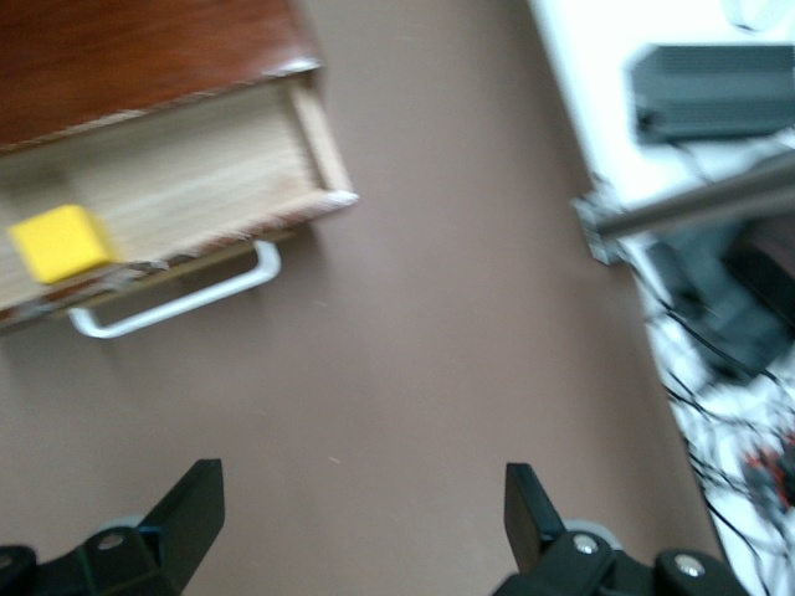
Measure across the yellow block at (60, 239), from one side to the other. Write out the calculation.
True size ≈ 5.3 cm
Edges: (50, 211), (75, 275)
Size in pixels = √((75 - 50)² + (275 - 211)²) = 69 px
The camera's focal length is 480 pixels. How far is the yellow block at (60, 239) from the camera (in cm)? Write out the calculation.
Depth = focal length · true size / size in pixels = 480 · 5.3 / 69 = 36.9 cm
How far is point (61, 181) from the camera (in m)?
0.41
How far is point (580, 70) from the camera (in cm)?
57.5
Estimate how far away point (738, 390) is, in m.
0.61
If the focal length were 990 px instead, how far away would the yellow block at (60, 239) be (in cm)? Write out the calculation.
Depth = focal length · true size / size in pixels = 990 · 5.3 / 69 = 76.0 cm
